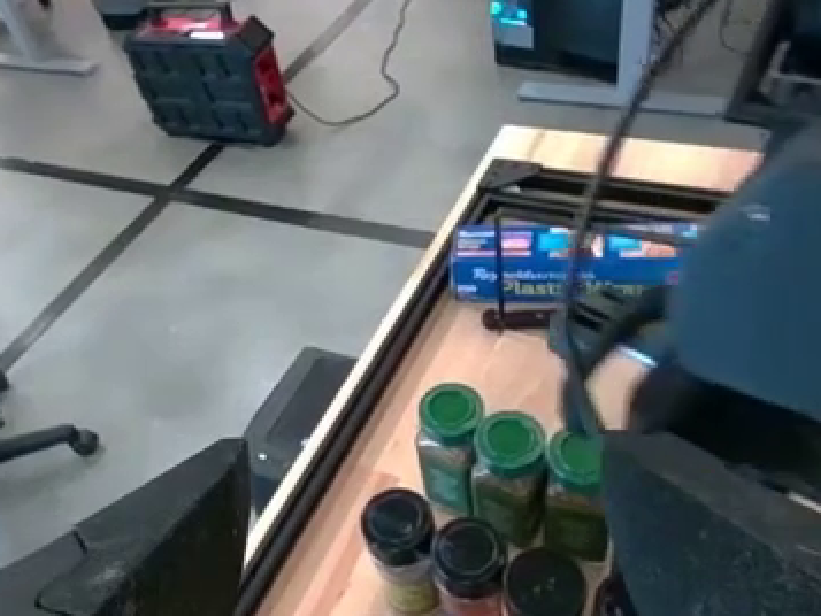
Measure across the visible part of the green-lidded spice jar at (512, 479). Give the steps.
Real span ≈ 4.5 cm
Endpoints: (472, 479), (543, 479)
Span in pixels = 543 - 472 = 71 px
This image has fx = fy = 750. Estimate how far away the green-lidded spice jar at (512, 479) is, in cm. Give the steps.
Depth = focal length * real span / span in pixels = 750 * 4.5 / 71 = 47.5 cm
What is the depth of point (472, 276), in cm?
75.3
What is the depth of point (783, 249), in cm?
20.4
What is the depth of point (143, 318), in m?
2.095
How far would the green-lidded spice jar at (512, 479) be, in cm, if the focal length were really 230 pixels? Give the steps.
Depth = focal length * real span / span in pixels = 230 * 4.5 / 71 = 14.6 cm
